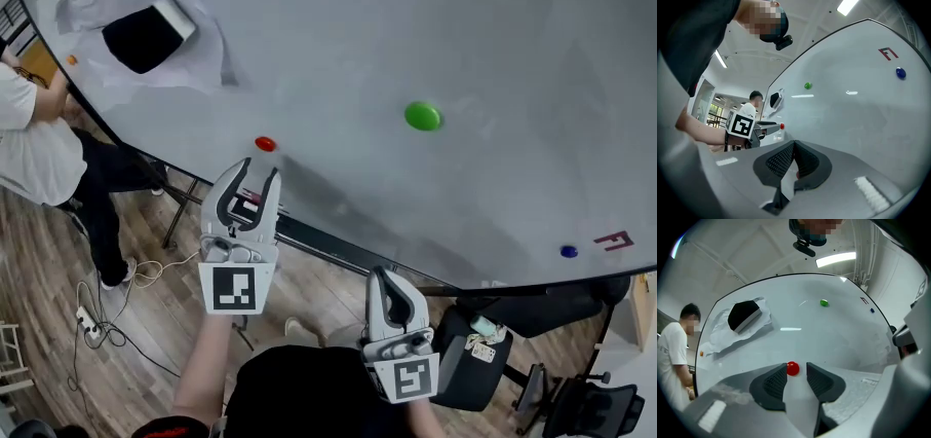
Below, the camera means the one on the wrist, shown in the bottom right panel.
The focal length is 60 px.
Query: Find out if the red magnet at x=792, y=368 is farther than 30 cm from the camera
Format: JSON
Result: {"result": false}
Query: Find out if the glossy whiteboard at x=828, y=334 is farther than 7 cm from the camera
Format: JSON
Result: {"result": true}
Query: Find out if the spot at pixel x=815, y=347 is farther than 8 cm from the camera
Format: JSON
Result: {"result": true}
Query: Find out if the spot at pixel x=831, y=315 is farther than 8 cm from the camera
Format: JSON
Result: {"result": true}
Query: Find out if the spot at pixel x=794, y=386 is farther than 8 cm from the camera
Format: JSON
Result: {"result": true}
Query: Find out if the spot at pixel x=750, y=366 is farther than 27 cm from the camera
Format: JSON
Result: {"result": false}
